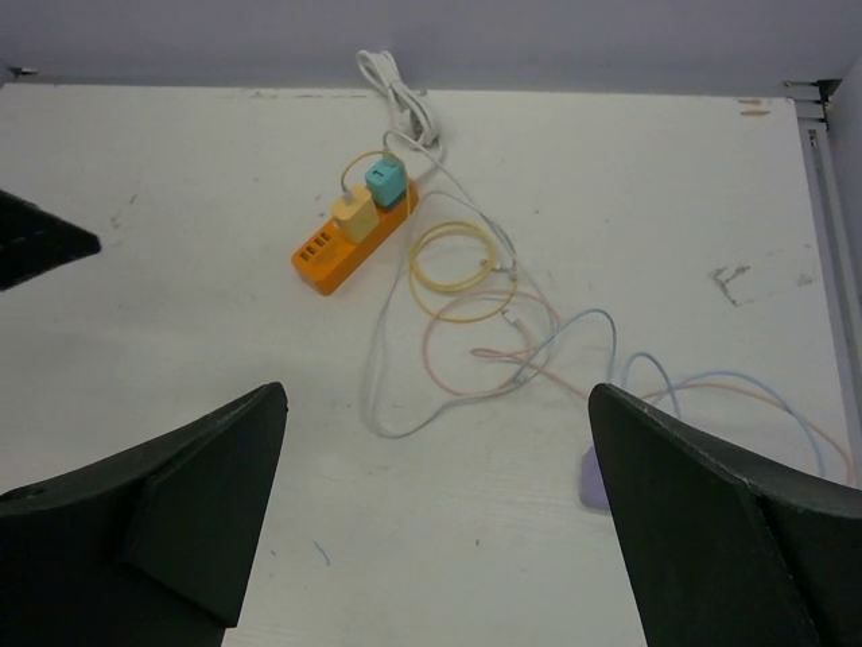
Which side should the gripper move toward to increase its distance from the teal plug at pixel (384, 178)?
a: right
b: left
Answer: a: right
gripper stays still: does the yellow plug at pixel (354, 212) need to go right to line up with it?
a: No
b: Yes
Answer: b: Yes
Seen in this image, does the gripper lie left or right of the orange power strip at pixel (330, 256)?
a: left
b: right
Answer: b: right
